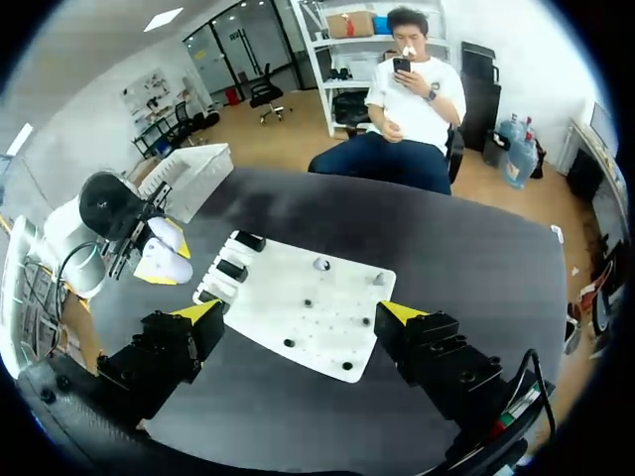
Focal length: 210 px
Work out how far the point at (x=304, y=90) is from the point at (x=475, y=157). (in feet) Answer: Roughly 10.5 ft
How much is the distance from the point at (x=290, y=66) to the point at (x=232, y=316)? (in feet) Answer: Roughly 13.4 ft
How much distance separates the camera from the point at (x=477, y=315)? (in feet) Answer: Roughly 0.6 ft
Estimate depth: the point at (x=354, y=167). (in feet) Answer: Roughly 2.7 ft
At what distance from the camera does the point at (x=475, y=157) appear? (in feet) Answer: Roughly 4.4 ft
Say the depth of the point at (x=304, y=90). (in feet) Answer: Roughly 10.8 ft
